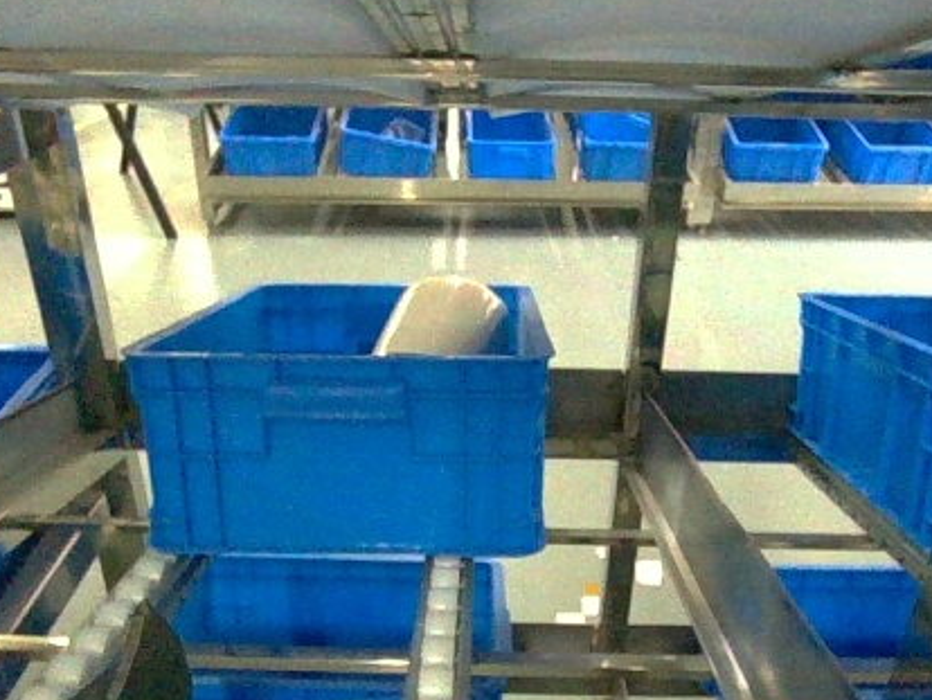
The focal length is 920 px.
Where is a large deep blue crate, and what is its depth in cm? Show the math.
Location: (296, 442)
Endpoints: (142, 420), (543, 420)
Size in pixels = 543 - 142 = 401 px
True size ≈ 30.2 cm
Depth = focal length * true size / size in pixels = 920 * 30.2 / 401 = 69.3 cm
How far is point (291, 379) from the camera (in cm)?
66.2
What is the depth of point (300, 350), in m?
1.067
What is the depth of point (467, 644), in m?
0.631
